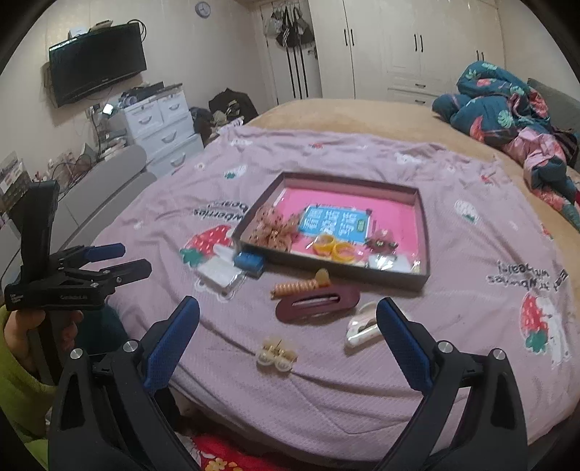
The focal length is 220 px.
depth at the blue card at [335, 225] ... 0.390 m.
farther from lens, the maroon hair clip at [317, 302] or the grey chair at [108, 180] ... The grey chair.
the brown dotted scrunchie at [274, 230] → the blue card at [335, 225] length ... 0.109 m.
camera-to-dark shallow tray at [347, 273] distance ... 0.295 m.
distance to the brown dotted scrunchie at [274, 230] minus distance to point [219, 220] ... -0.071 m.
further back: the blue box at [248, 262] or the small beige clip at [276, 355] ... The blue box.
